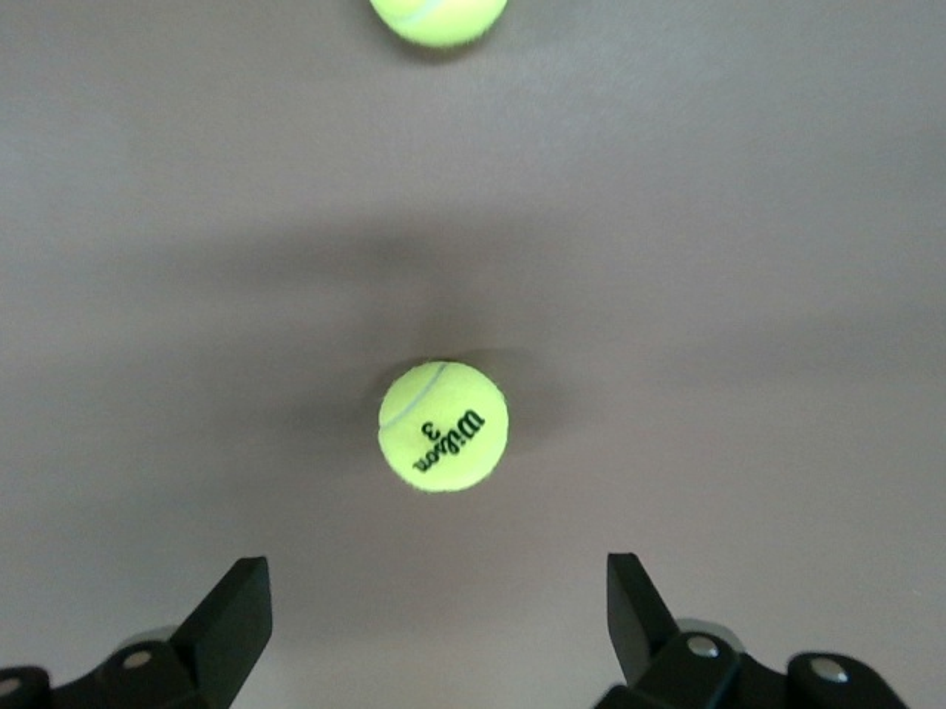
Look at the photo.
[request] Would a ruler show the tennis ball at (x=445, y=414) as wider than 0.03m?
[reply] Yes.
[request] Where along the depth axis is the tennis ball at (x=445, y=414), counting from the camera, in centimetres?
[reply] About 27.0cm.
